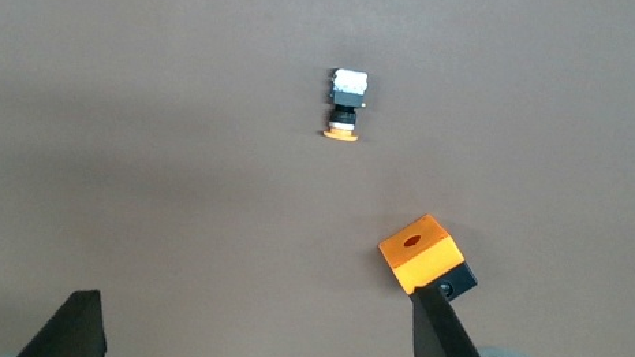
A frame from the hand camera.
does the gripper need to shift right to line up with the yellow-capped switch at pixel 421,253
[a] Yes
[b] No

a

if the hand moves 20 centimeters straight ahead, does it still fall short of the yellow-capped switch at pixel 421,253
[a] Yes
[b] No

a

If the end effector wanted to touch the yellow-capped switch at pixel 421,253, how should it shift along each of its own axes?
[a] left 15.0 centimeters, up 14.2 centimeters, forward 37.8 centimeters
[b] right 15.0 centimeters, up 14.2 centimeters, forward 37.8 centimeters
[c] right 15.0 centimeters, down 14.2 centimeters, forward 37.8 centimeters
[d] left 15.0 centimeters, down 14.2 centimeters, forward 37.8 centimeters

c

